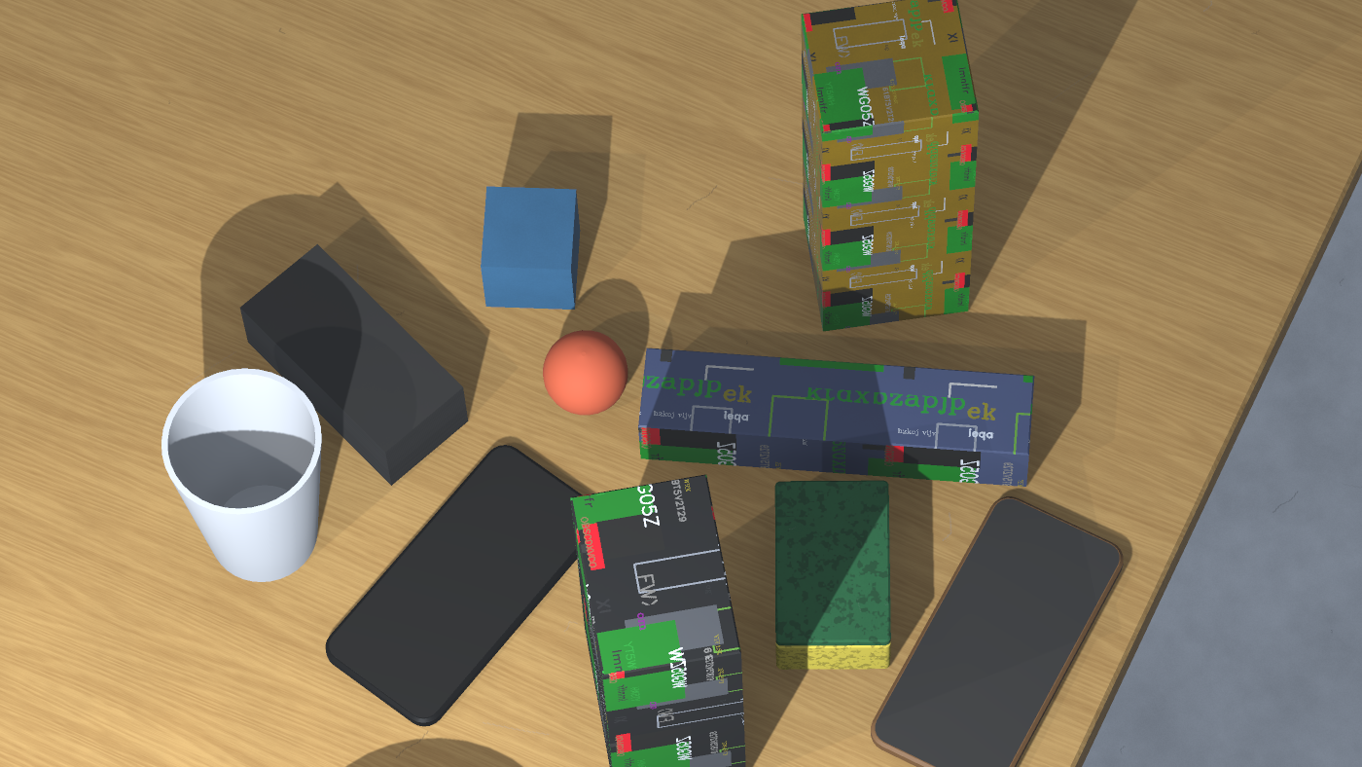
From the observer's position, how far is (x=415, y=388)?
8.527 feet

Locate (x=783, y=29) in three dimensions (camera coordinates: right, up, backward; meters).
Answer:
(0.054, 0.185, -2.728)

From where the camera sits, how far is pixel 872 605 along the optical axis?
2.546 m

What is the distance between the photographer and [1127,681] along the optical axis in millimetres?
3378

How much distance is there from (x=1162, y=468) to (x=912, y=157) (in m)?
0.233

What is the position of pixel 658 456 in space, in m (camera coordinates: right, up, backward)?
(-0.011, -0.037, -2.619)

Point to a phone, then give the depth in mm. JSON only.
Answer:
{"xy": [997, 640], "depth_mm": 2567}

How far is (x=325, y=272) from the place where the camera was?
262.8 cm

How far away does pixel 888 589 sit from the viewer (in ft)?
8.364

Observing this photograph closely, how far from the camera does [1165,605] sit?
11.157 feet

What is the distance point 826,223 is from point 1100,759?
89.6 cm

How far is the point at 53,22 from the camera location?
2.741 meters

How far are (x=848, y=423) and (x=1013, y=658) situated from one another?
0.142 metres

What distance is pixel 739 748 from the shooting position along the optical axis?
8.241ft

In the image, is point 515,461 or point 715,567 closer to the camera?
point 715,567

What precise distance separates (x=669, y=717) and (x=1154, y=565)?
0.925 feet
